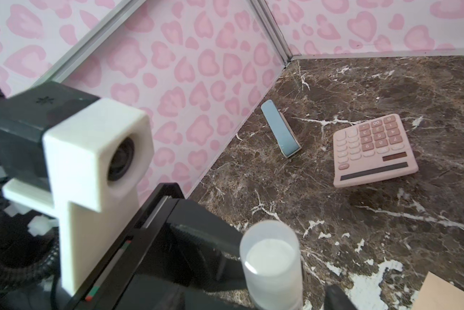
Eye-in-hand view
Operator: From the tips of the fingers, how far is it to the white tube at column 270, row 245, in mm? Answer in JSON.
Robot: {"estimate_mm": 14}
